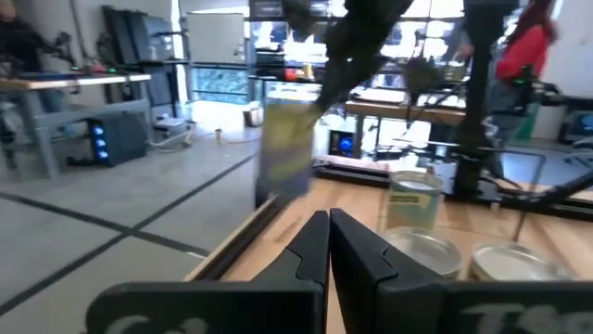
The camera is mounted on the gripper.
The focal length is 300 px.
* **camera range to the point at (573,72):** 4.16 metres
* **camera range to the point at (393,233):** 0.28 metres
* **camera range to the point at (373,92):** 2.36 metres
